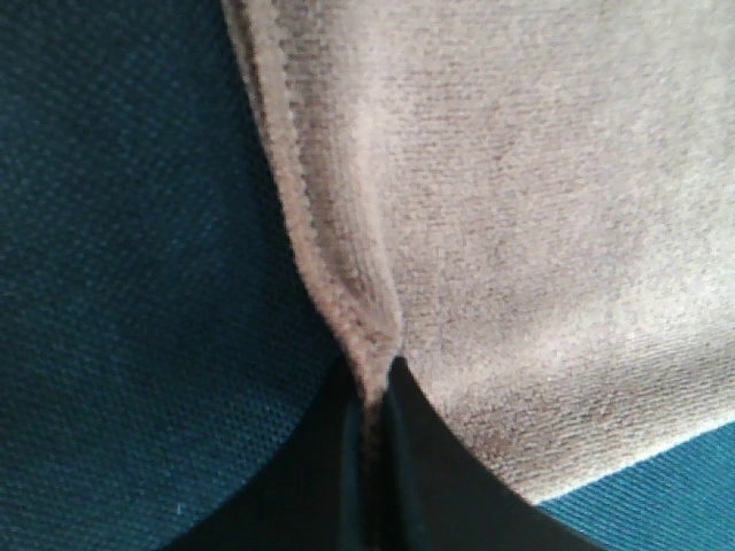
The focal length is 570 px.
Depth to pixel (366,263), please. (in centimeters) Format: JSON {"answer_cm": 11.4}
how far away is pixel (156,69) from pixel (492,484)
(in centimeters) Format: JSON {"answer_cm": 8.0}
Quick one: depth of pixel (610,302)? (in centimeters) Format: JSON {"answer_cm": 14.6}
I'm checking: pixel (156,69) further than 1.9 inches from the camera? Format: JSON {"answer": true}
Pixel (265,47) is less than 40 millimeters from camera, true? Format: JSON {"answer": false}
